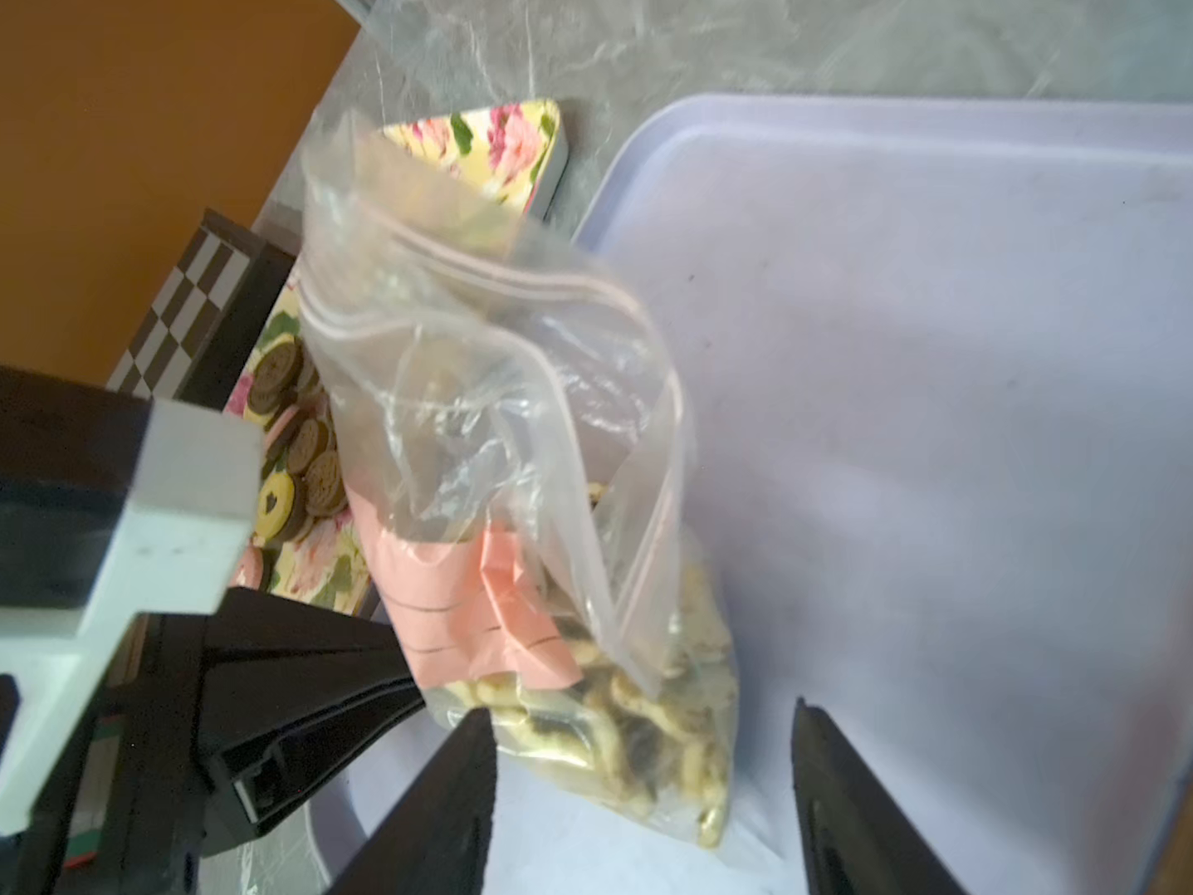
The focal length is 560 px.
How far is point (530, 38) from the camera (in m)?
0.345
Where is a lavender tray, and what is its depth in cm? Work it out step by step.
Location: (986, 365)
Endpoints: (749, 830), (1050, 102)
Apparent size = sqrt((1050 - 749)^2 + (830 - 102)^2) = 788 px
Physical size: about 20.1 cm
Depth = focal length * physical size / apparent size = 560 * 20.1 / 788 = 14.3 cm
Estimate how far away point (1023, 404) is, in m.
0.143
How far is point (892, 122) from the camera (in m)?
0.184
